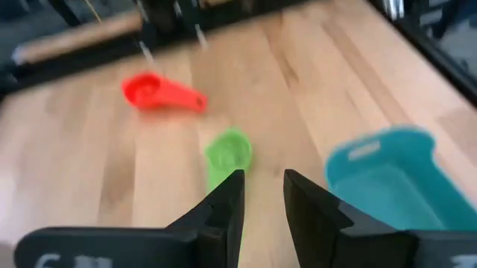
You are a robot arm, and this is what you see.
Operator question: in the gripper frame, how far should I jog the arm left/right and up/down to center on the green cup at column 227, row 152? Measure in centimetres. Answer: Go 3 centimetres to the left and 6 centimetres down.
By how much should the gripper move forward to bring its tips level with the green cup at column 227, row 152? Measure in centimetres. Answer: 17 centimetres along the approach axis.
